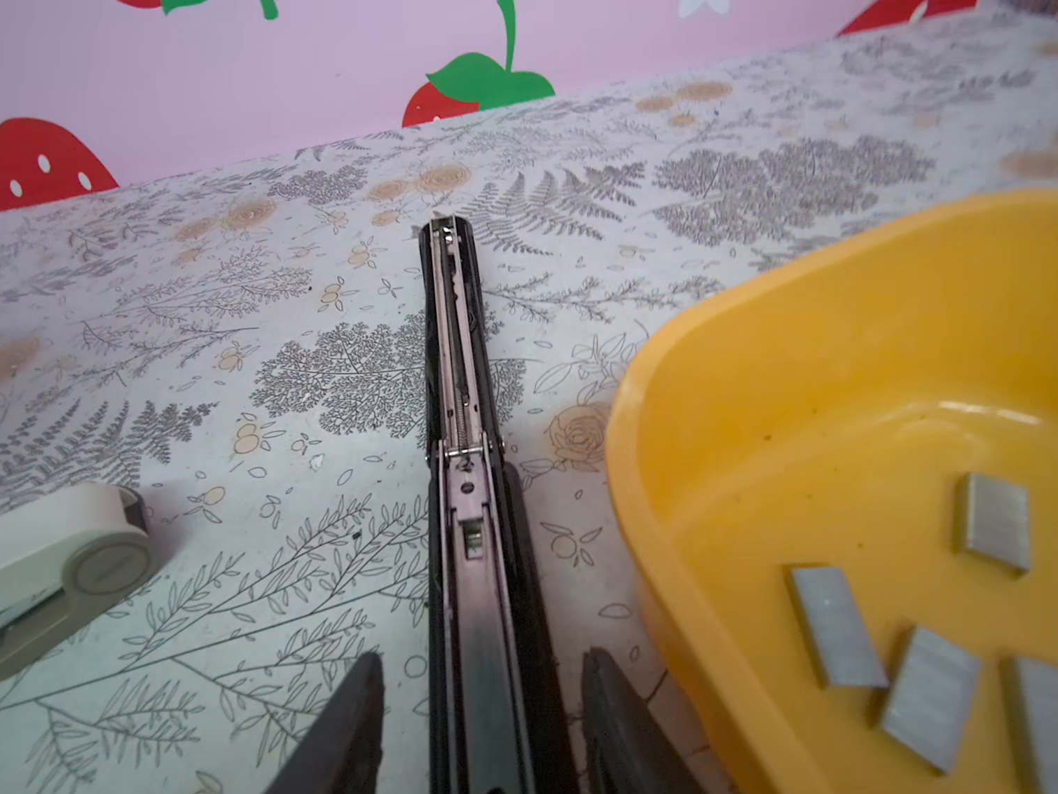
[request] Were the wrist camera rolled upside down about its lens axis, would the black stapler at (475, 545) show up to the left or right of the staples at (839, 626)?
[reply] Right
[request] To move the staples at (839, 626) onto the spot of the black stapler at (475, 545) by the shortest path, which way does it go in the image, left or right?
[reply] Left
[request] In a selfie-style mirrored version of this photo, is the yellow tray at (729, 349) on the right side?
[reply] No
